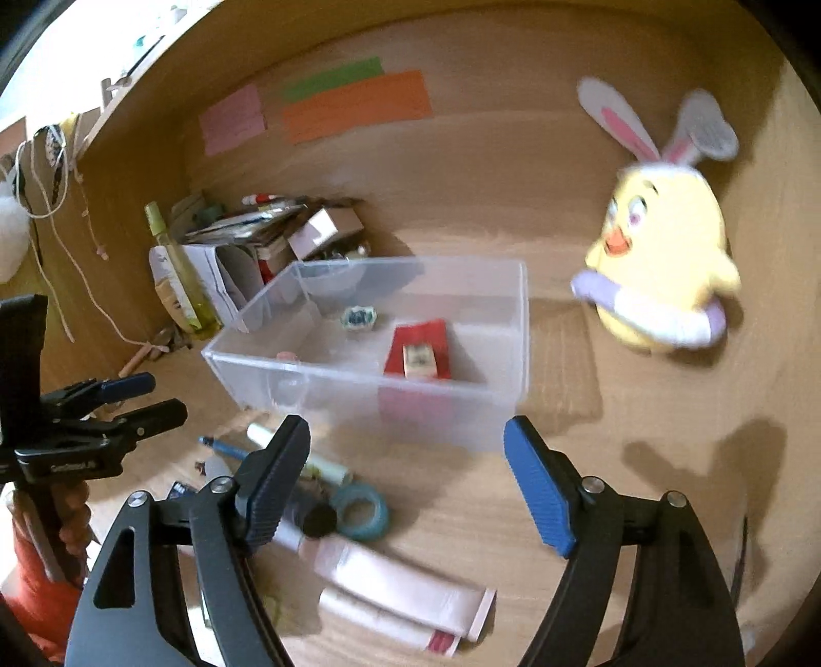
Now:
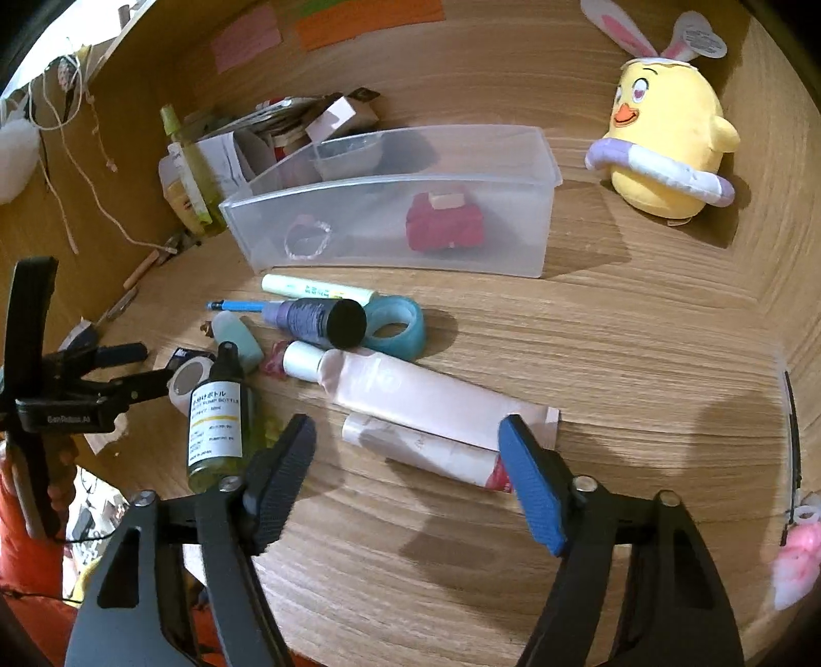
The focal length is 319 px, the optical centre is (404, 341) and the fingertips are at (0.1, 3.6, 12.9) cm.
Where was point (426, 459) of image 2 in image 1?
[382, 629]
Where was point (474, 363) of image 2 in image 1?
[429, 547]
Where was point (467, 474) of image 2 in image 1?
[413, 642]
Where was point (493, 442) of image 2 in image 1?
[435, 616]
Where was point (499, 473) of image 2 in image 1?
[436, 641]
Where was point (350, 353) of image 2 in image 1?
[324, 538]
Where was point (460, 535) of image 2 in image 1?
out of view
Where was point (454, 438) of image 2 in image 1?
[405, 615]
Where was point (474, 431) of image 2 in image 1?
[421, 608]
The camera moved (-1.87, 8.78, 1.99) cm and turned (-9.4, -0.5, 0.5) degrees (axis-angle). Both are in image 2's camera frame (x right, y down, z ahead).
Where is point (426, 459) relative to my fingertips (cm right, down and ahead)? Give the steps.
In image 1: (382, 629)
Lens distortion: too large to triangulate
Depth ≈ 12.4 cm
Right of the camera ≈ 0.9 cm
Down from the camera ≈ 4.8 cm
Offset = (right, down, depth) − fingertips = (0.9, 4.8, 12.4) − (0.1, 3.6, 12.9) = (0.8, 1.2, -0.5) cm
Between the fingers? yes
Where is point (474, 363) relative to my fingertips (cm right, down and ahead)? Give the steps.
In image 1: (429, 547)
Lens distortion: too large to triangulate
Depth ≈ 16.7 cm
Right of the camera = (x − centre x) × depth / focal length = (474 − 404) × 16.7 / 319 = 3.7 cm
Down from the camera = (y − centre y) × depth / focal length = (363 − 341) × 16.7 / 319 = 1.2 cm
Offset = (right, down, depth) − fingertips = (3.7, 1.2, 16.7) − (0.1, 3.6, 12.9) = (3.6, -2.4, 3.8) cm
Between the fingers? no
